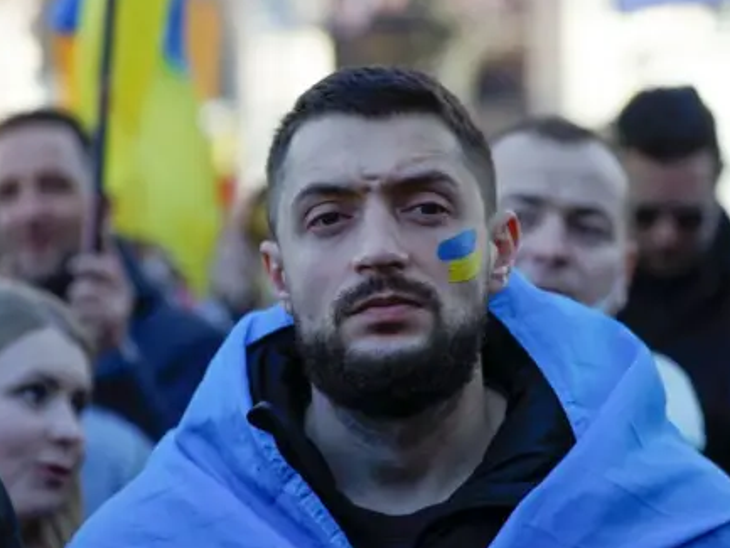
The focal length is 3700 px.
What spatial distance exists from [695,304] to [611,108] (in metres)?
51.1

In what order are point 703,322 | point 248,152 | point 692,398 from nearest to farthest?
point 692,398 < point 703,322 < point 248,152

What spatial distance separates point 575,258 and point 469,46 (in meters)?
47.2

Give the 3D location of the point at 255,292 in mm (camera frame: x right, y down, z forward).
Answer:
(-405, 69, 13697)

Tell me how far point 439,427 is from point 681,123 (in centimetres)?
345

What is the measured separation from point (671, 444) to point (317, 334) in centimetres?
52

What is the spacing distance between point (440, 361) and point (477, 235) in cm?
24

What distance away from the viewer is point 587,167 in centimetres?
731

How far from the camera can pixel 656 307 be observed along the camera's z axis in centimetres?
811

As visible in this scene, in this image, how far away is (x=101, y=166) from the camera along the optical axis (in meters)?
9.02

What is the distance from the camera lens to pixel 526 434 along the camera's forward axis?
4.90m

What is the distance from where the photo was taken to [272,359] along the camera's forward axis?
5.20 meters

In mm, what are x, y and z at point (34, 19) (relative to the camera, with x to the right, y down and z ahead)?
(-5190, -3999, 58179)

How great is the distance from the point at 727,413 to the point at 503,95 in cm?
5248

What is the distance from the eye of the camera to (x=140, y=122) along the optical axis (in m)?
11.3

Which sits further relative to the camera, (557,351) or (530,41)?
(530,41)

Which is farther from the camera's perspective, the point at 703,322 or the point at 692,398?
the point at 703,322

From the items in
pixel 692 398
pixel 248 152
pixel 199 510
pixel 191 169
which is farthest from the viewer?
pixel 248 152

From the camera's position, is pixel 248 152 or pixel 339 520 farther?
pixel 248 152

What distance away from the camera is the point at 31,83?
58.6m

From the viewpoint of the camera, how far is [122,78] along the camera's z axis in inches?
405

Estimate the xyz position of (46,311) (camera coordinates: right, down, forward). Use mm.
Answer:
(-553, 64, 6432)

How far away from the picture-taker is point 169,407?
8500 mm
